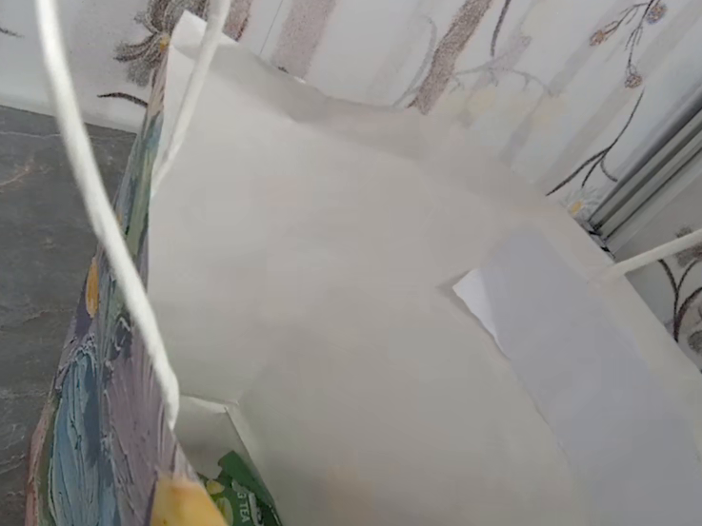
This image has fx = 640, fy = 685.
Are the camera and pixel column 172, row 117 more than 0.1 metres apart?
Yes.
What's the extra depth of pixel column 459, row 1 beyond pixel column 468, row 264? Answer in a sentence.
The camera's distance to pixel column 459, row 1 is greater than its distance to pixel column 468, row 264 by 0.423 metres.
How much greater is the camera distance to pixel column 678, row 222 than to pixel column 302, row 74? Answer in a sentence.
Seen from the camera, pixel column 678, row 222 lies further off than pixel column 302, row 74 by about 0.300 metres.
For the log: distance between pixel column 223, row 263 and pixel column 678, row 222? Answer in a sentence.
A straight line from pixel column 223, row 263 to pixel column 678, row 222 would be 0.836 metres long.
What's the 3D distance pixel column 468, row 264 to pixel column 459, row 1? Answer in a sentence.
Between pixel column 468, row 264 and pixel column 459, row 1, the distance is 0.491 metres.
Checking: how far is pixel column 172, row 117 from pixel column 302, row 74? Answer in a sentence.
The Euclidean distance from pixel column 172, row 117 to pixel column 302, row 74 measures 0.523 metres.
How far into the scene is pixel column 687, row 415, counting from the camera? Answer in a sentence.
Along the camera's viewing axis, pixel column 687, row 415 is 0.210 metres out.
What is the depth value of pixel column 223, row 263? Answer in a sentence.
Relative to the camera, pixel column 223, row 263 sits at a depth of 0.274 metres.
